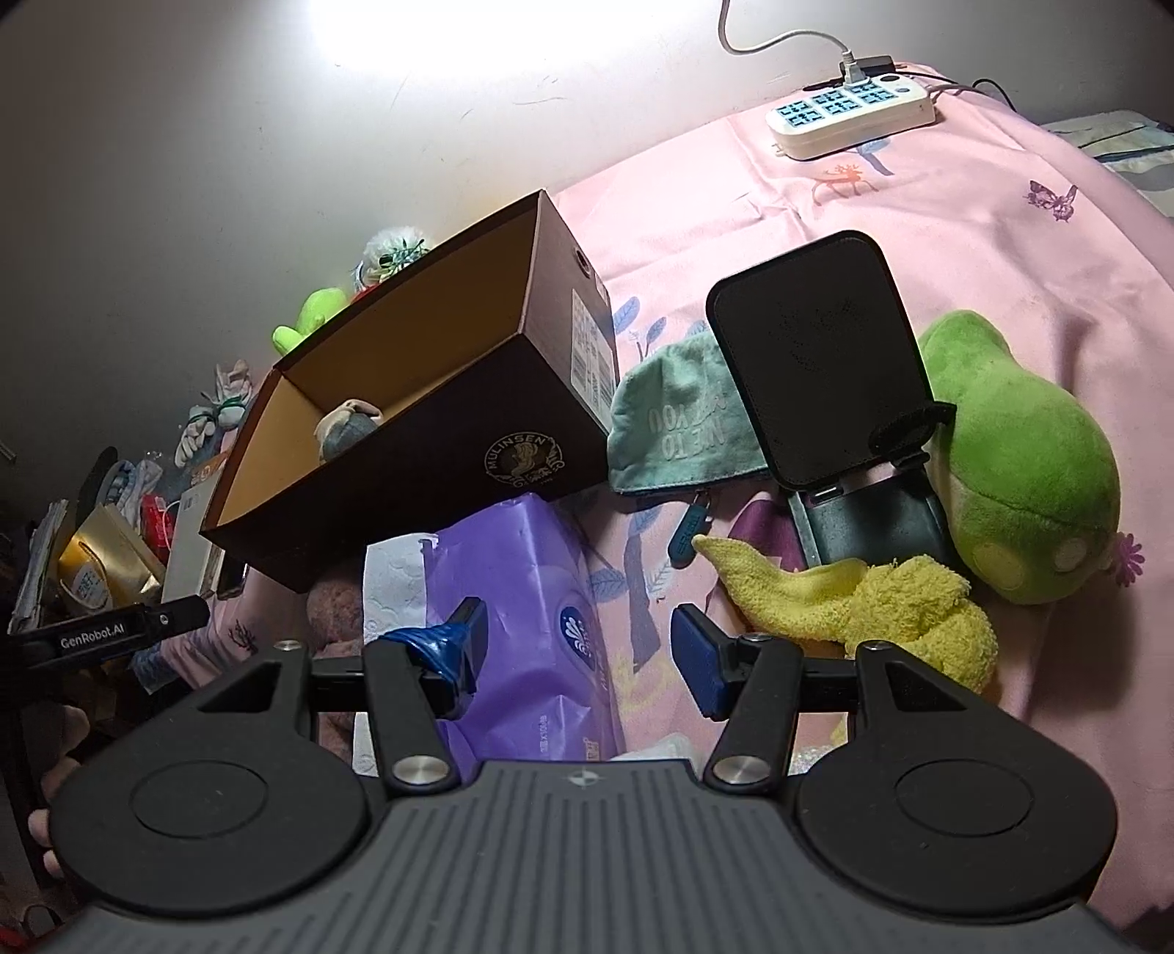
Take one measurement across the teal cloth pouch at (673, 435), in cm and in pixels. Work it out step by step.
Physical size ≈ 7.2 cm
Opposite edges: (645, 360), (693, 487)
Size in the image = √((693 − 645)² + (487 − 360)²) = 136 px
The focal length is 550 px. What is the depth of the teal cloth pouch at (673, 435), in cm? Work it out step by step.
Distance from the camera = focal length × physical size ÷ size in the image = 550 × 7.2 ÷ 136 = 29.1 cm
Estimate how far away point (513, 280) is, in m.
0.437
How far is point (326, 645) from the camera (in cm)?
30.3
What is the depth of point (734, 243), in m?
0.398
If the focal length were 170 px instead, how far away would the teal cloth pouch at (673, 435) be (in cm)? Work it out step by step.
Distance from the camera = focal length × physical size ÷ size in the image = 170 × 7.2 ÷ 136 = 9.0 cm
